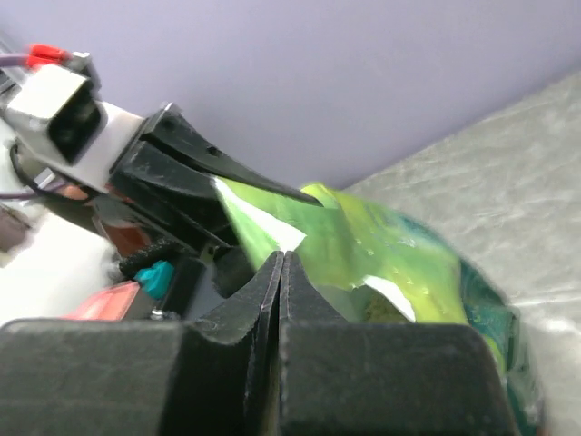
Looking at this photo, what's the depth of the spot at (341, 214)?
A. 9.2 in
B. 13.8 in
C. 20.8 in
A.
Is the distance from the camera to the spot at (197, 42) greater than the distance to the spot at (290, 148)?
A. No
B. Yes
A.
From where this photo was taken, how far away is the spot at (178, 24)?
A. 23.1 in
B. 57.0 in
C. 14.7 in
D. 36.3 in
A.
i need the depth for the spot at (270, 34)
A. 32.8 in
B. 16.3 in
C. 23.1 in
C.
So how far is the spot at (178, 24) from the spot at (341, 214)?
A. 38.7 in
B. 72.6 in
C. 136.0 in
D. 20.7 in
D.
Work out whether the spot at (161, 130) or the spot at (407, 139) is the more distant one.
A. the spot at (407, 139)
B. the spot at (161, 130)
A.
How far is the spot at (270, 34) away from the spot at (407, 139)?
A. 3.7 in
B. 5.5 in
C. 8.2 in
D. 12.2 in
D.
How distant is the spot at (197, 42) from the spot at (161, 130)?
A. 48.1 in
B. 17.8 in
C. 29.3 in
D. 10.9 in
B.
